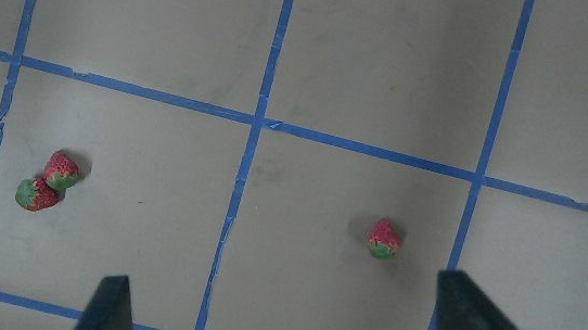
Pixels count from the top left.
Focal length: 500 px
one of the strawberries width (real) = 1.3 inches
